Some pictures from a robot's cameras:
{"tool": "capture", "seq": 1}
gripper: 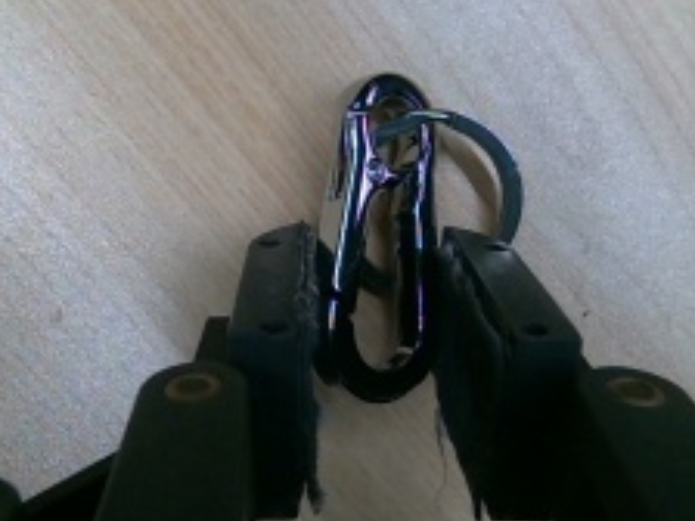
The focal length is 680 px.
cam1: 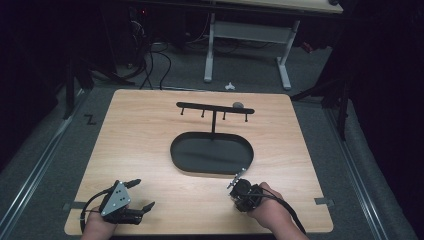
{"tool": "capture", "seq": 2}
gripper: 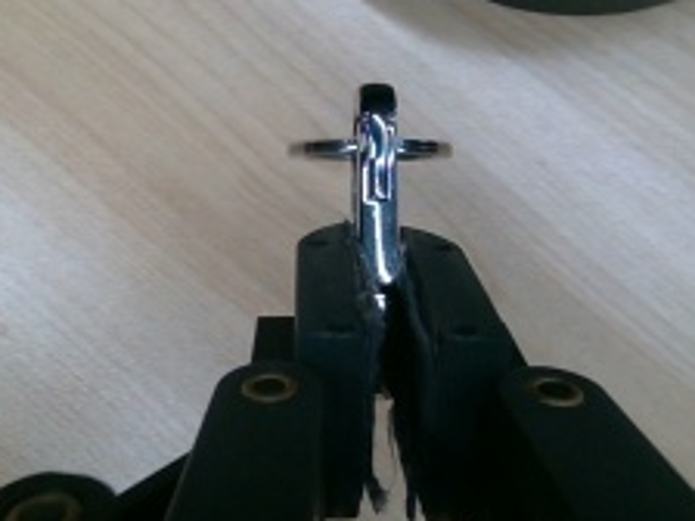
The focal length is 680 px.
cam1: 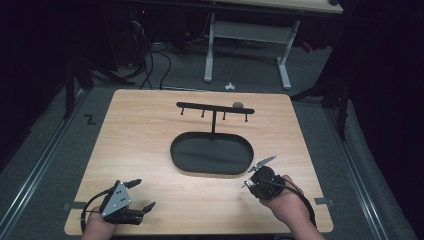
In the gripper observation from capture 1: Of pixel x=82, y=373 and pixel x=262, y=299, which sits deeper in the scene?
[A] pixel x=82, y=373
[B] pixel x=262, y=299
[A] pixel x=82, y=373
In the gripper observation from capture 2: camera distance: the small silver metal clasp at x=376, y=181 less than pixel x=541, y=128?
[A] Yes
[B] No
[A] Yes
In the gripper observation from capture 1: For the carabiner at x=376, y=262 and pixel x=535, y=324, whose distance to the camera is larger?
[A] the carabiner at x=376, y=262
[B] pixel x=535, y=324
[A] the carabiner at x=376, y=262
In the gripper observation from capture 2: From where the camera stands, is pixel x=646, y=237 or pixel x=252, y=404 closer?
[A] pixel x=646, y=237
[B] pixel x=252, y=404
[B] pixel x=252, y=404
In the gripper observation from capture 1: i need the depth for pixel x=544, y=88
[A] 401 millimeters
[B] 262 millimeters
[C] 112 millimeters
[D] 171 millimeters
[C] 112 millimeters
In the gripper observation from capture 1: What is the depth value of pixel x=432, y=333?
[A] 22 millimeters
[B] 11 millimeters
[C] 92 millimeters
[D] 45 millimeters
[C] 92 millimeters
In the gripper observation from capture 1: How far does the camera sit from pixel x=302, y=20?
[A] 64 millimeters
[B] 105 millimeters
[B] 105 millimeters
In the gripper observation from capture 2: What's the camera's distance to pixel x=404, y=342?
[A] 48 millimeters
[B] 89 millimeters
[B] 89 millimeters
